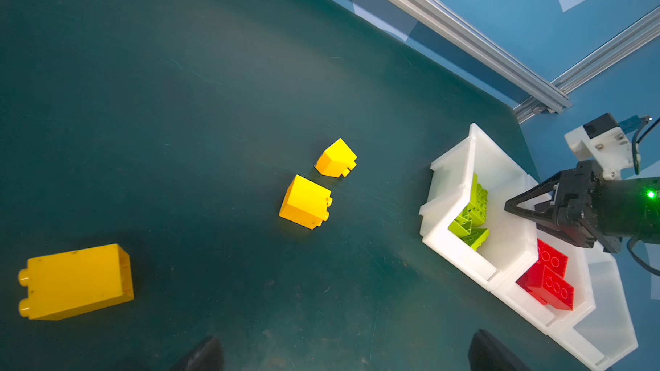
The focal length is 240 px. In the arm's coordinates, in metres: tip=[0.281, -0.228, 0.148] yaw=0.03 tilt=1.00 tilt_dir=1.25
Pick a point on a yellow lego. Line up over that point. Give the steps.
Yellow lego: pixel (337, 160)
Where the gripper would land: (262, 337)
Error right in the picture ≈ 0.052 m
Error up in the picture ≈ 0.159 m
Picture right, in the arm's axes = (cos(yaw), sin(yaw)) = (cos(0.03), sin(0.03)) = (1.000, 0.030)
Picture up, in the arm's axes = (-sin(yaw), cos(yaw)) = (-0.030, 1.000)
Move = error right · picture right + error up · picture up = 0.052 · (1.000, 0.030) + 0.159 · (-0.030, 1.000) = (0.047, 0.161) m
New position = tip + move = (0.281, -0.228) + (0.047, 0.161) = (0.328, -0.067) m
Distance to move = √(0.047² + 0.161²) = 0.168 m
Lined up before moving (within 0.02 m)? 0.168 ≥ 0.02, so no
